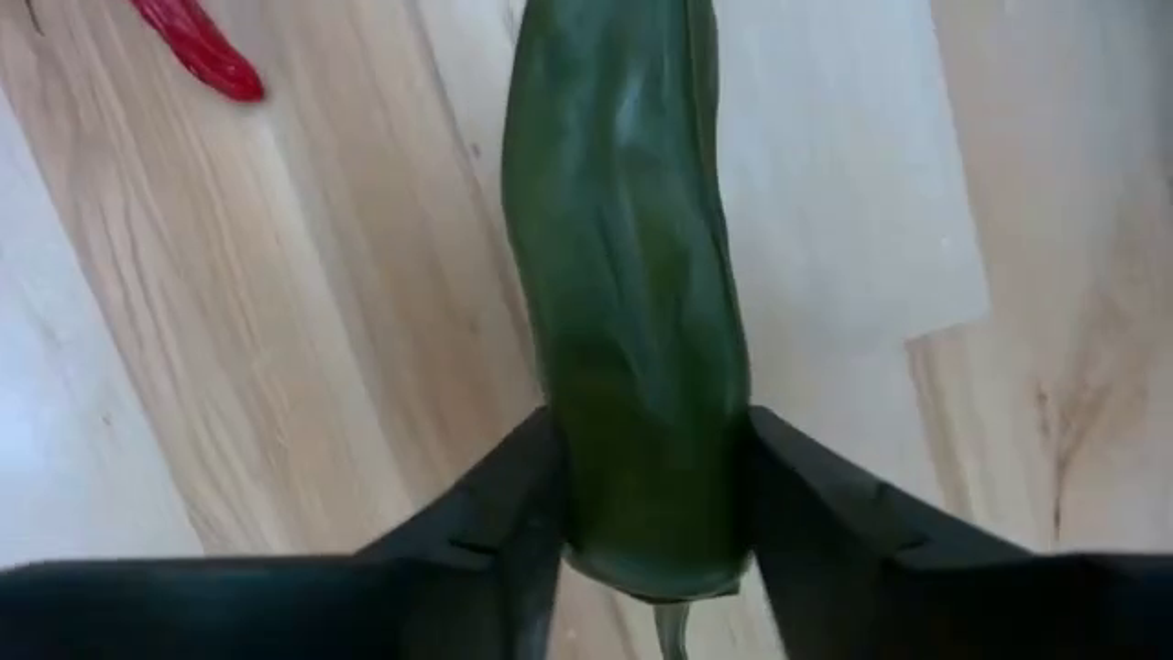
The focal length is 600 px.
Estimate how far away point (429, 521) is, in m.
0.064
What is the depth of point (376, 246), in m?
0.119
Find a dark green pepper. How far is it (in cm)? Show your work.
Position in the image: (609, 167)
Opposite edges: (530, 308), (733, 288)
Size in pixels = √((733 - 530)² + (308 - 288)²) = 204 px
True size ≈ 3.2 cm
Distance = focal length · true size / size in pixels = 600 · 3.2 / 204 = 9.4 cm
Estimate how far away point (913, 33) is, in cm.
12.0
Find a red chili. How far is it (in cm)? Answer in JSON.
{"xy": [213, 61], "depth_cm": 10.9}
